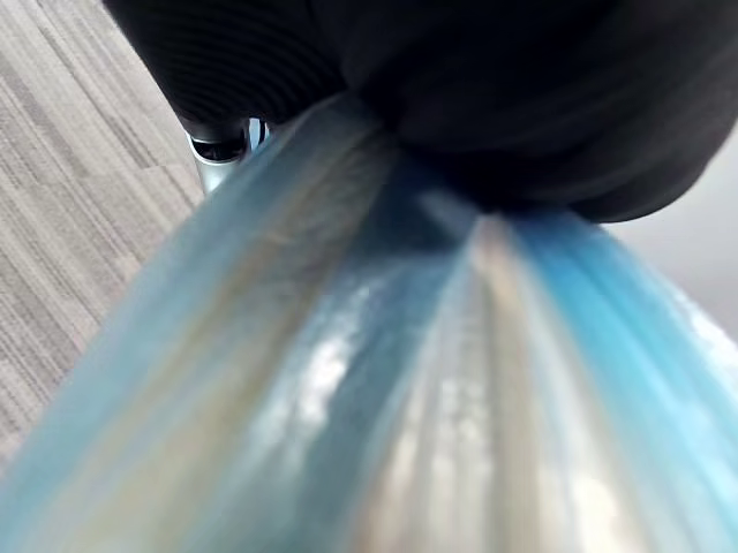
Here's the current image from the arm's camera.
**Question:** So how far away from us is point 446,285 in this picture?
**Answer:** 6.1cm

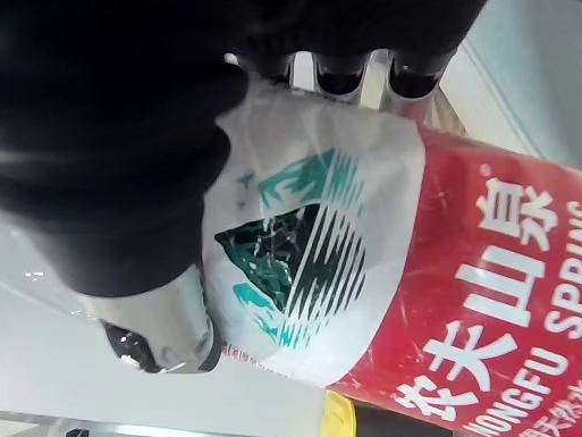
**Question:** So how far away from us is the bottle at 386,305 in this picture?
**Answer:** 8.0cm

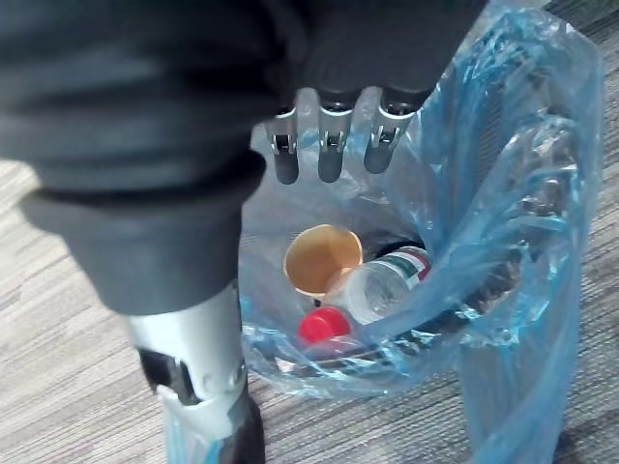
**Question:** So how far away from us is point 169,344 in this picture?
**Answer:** 7.1cm

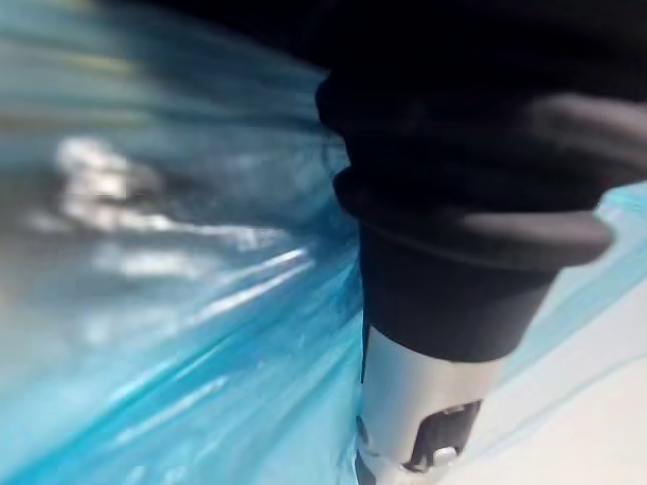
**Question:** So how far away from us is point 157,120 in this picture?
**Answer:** 9.9cm

